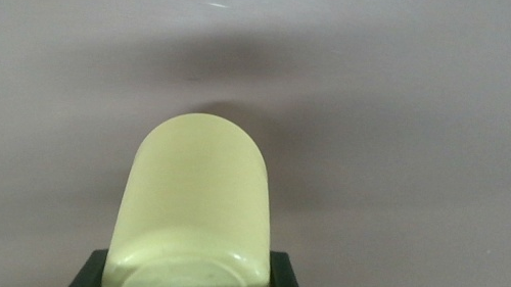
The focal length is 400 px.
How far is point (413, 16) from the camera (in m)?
0.245
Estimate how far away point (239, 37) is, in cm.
25.3
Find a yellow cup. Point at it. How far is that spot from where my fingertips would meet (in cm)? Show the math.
Where the fingertips would meet: pixel (193, 271), depth ≈ 16.4 cm
Yellow cup: pixel (186, 274), depth ≈ 12.0 cm
Forward = object depth - fingertip depth = 12.0 - 16.4 = -4.4 cm
Right of the fingertips ≈ 0.1 cm
Down from the fingertips ≈ -1.5 cm
Distance = √(forward² + right² + down²) = √((-4.4)² + 0.1² + (-1.5)²) = 4.6 cm
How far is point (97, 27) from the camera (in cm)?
25.6
